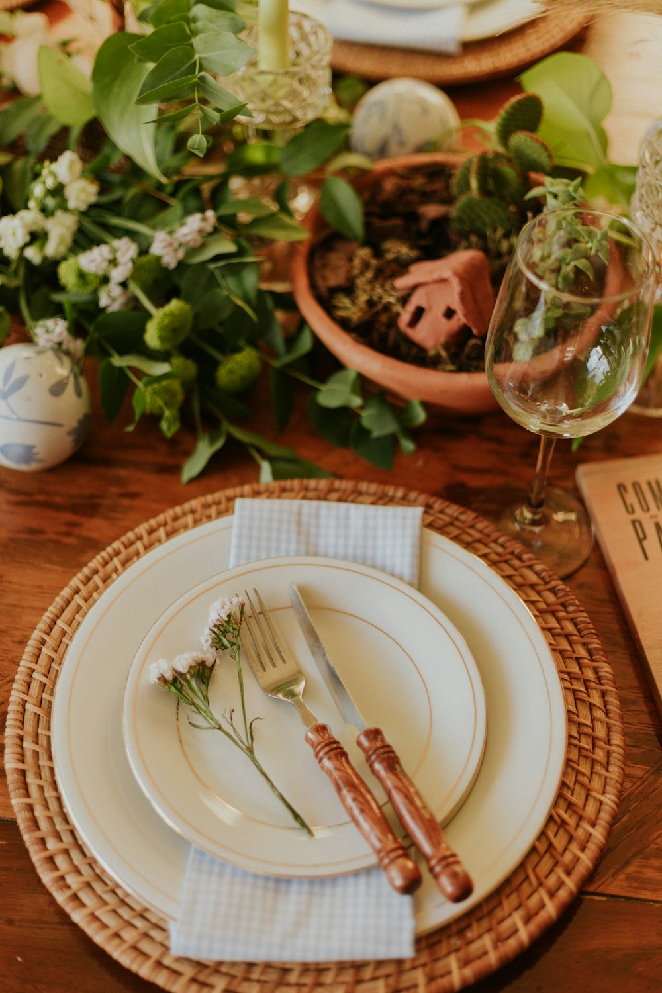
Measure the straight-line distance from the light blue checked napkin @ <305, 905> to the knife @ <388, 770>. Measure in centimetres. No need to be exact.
8 centimetres

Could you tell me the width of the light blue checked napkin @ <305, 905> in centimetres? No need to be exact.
11 centimetres

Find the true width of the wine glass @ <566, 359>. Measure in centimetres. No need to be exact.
9 centimetres

